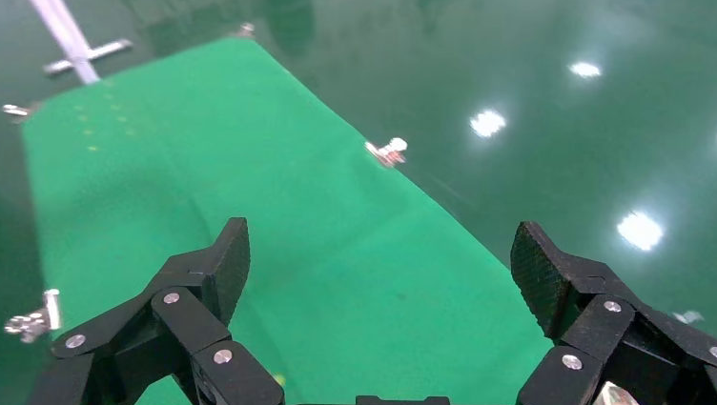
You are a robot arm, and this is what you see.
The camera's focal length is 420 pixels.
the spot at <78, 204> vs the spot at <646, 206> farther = spot at <78, 204>
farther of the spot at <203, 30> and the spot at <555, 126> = spot at <203, 30>
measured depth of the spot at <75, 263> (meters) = 0.72
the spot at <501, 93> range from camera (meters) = 0.84
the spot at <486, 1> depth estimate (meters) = 1.07
